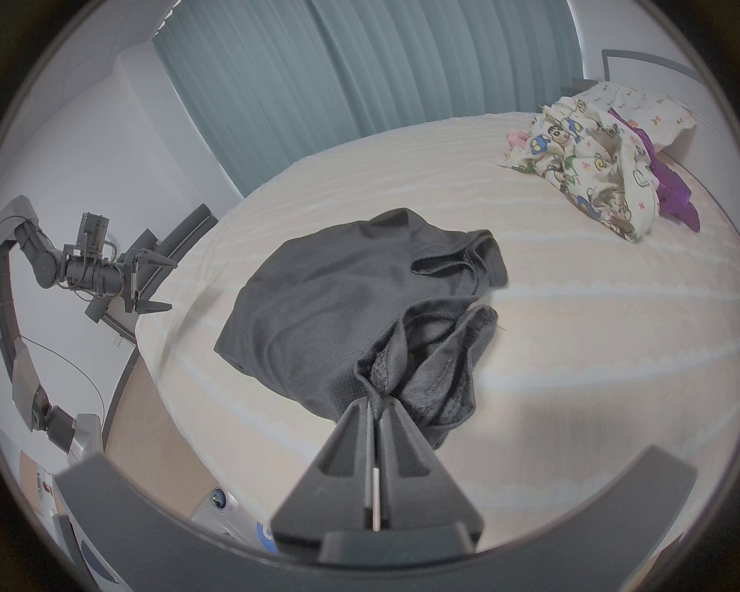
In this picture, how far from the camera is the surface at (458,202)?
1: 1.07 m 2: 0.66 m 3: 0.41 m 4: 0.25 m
4: 0.25 m
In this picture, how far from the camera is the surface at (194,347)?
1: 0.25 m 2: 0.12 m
1: 0.25 m
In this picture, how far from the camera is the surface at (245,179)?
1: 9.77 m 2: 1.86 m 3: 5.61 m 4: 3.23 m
2: 1.86 m
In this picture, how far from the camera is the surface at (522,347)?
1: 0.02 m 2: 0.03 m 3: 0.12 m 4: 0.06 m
3: 0.12 m
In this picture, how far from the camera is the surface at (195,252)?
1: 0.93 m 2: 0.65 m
2: 0.65 m
